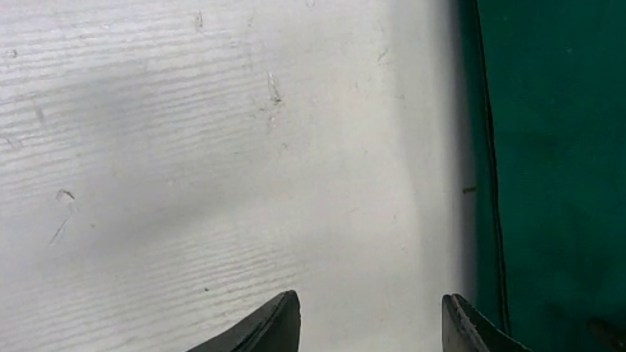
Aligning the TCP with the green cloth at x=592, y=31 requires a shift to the right.
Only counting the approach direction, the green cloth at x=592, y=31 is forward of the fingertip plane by 168mm.
